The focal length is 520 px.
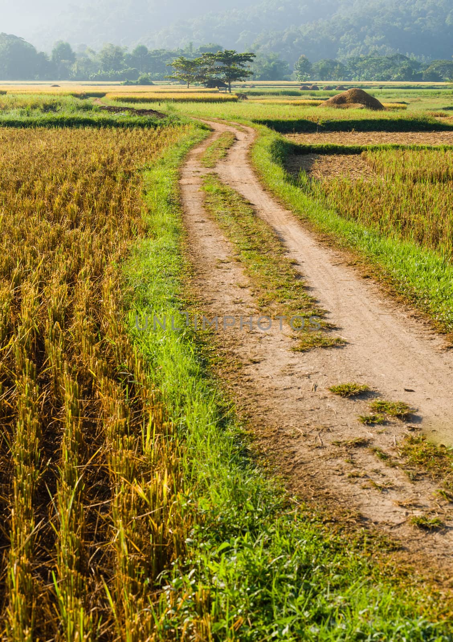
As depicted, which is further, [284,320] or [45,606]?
[284,320]

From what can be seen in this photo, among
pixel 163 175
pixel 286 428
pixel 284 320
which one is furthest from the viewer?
pixel 163 175

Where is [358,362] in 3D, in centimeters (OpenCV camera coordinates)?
(134, 42, 526)

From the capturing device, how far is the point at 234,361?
17.6 feet

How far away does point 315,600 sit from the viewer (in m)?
2.70

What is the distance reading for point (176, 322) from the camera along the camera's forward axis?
6105 mm

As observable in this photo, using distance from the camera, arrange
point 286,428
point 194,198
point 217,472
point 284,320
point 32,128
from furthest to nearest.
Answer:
point 32,128
point 194,198
point 284,320
point 286,428
point 217,472

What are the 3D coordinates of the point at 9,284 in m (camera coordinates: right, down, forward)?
(-2.84, -0.48, 6.80)

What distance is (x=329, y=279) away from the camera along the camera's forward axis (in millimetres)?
7492

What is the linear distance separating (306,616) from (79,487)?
173 centimetres

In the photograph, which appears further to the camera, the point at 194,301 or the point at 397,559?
the point at 194,301

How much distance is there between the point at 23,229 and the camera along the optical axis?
922 cm

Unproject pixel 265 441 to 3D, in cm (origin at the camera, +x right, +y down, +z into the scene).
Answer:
(31, 95, 410)

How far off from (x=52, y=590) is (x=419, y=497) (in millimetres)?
2342

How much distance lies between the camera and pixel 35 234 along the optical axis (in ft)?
29.3

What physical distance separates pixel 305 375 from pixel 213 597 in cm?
266

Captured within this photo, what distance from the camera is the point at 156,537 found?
123 inches

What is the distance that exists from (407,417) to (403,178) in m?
12.1

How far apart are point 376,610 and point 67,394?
2.83 m

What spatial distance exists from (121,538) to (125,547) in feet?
0.21

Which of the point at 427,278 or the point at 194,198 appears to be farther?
the point at 194,198

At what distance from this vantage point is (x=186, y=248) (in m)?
8.87

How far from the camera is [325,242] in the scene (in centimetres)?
922
